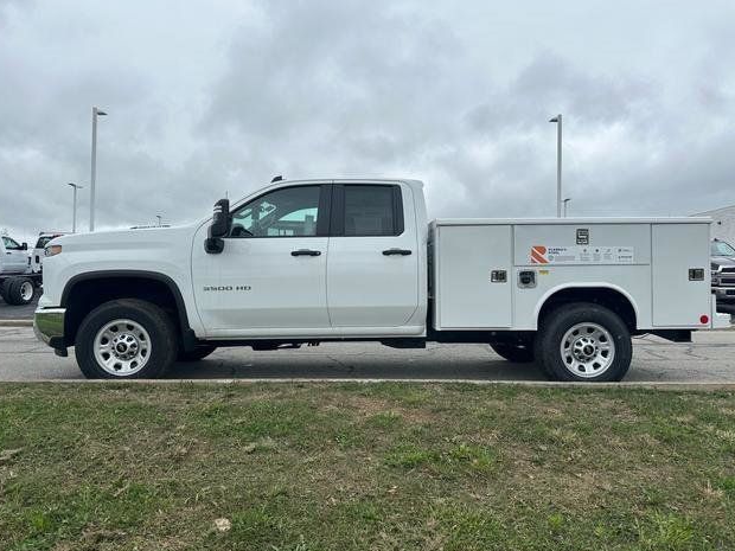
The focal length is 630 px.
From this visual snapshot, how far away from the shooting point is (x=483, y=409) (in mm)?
4876

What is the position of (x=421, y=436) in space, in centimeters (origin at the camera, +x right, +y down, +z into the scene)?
(37, 110, 427)

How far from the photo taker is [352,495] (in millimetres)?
3411

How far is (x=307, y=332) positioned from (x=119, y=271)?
1958 mm

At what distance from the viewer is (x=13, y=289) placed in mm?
18991

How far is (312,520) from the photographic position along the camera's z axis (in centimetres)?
313

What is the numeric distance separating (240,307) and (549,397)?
3055mm

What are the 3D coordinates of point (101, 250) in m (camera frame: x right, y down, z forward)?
(-2.67, -0.25, 6.27)

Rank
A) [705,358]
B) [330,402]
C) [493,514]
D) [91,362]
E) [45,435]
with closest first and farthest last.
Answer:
[493,514]
[45,435]
[330,402]
[91,362]
[705,358]

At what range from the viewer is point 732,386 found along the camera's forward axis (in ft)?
18.7

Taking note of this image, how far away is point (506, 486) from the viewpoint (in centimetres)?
355

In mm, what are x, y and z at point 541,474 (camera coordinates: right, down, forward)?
(1029, 1180, 3722)

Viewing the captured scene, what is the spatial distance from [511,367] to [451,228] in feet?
7.84

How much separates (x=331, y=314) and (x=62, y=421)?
2664mm

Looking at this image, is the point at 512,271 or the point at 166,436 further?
the point at 512,271

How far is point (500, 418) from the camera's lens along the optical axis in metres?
4.63

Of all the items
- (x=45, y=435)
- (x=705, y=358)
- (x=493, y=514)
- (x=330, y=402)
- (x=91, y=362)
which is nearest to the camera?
(x=493, y=514)

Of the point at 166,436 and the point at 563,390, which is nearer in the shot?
the point at 166,436

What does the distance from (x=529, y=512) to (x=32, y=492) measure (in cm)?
265

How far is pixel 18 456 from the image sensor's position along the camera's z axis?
388cm

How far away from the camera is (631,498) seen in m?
3.41

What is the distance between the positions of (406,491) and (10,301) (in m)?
19.3

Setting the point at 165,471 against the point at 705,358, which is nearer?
the point at 165,471
